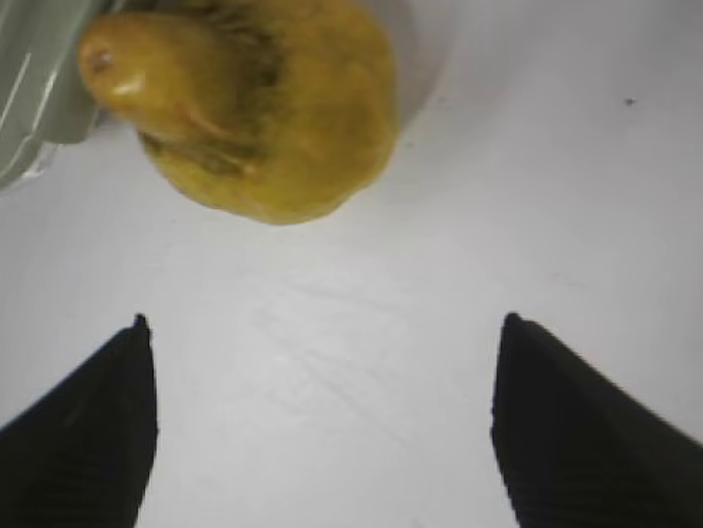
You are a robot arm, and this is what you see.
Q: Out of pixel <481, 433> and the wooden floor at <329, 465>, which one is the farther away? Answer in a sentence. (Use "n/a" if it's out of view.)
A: n/a
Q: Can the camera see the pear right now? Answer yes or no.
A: Yes
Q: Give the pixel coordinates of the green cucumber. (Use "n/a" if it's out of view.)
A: n/a
